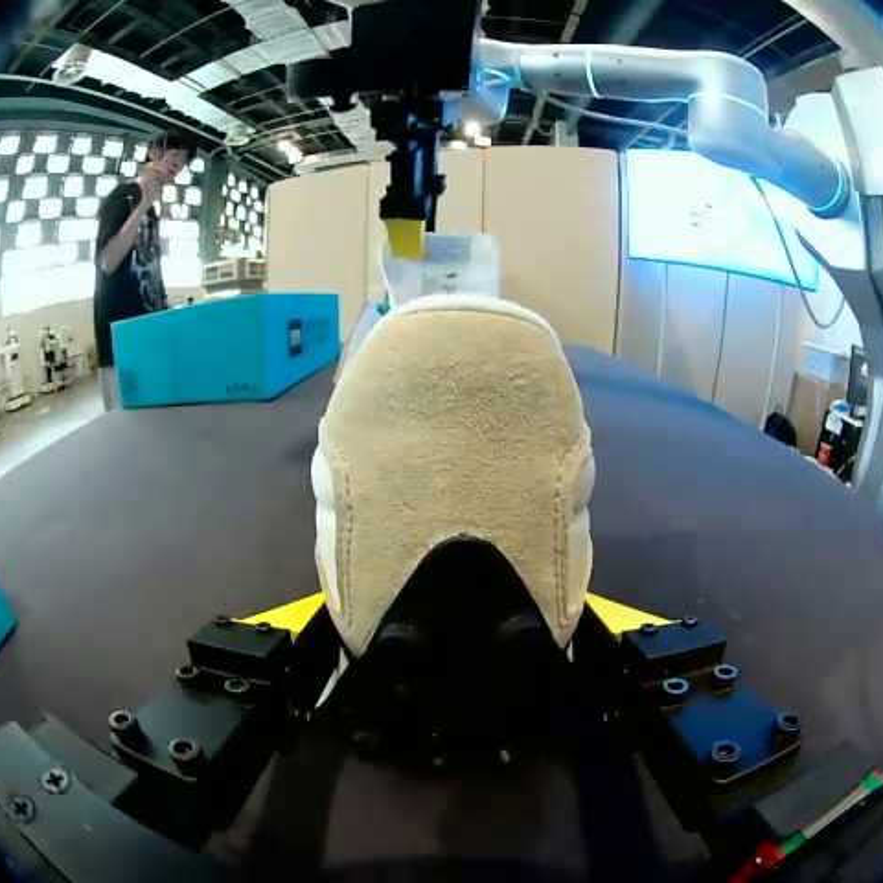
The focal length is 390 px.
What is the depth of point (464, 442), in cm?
7.9
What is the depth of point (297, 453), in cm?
30.7
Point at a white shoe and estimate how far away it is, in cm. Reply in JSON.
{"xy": [451, 431], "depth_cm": 7.9}
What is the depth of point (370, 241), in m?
2.220
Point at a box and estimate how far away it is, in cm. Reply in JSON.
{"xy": [243, 348], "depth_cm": 43.1}
